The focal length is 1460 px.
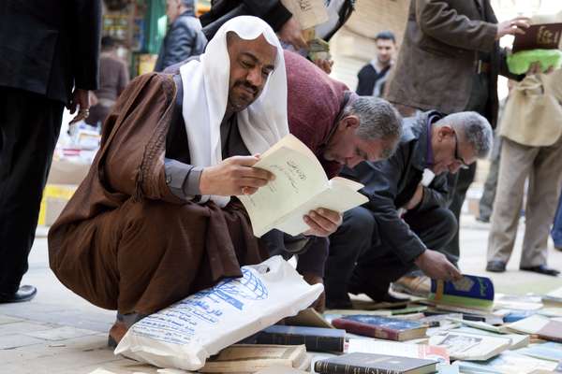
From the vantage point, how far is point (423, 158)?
6683 millimetres

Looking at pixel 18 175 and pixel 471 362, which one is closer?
pixel 471 362

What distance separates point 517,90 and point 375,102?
179 inches

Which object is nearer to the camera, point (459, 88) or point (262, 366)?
point (262, 366)

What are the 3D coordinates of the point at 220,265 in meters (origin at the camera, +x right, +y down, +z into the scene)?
(-0.18, 0.23, 4.33)

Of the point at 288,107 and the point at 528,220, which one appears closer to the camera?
the point at 288,107

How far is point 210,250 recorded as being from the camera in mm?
4383

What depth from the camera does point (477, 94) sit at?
27.4 ft

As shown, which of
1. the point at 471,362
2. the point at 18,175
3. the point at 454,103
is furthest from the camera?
the point at 454,103

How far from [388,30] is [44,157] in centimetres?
617

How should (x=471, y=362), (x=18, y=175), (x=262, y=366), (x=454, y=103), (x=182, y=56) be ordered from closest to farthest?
1. (x=262, y=366)
2. (x=471, y=362)
3. (x=18, y=175)
4. (x=454, y=103)
5. (x=182, y=56)

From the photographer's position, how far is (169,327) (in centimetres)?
404

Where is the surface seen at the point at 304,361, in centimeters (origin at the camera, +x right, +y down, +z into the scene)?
(7, 50, 421)

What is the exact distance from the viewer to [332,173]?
5.80 metres

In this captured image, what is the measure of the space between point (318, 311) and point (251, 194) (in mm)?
1918

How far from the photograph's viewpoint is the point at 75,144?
11.8 meters

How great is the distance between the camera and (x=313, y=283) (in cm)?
570

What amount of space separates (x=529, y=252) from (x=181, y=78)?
5.91m

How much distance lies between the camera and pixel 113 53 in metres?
14.6

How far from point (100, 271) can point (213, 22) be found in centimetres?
211

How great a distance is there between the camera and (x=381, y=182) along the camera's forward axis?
6.49 metres

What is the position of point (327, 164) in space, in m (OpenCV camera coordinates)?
(0.18, -0.09, 5.81)

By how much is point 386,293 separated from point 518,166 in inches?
125
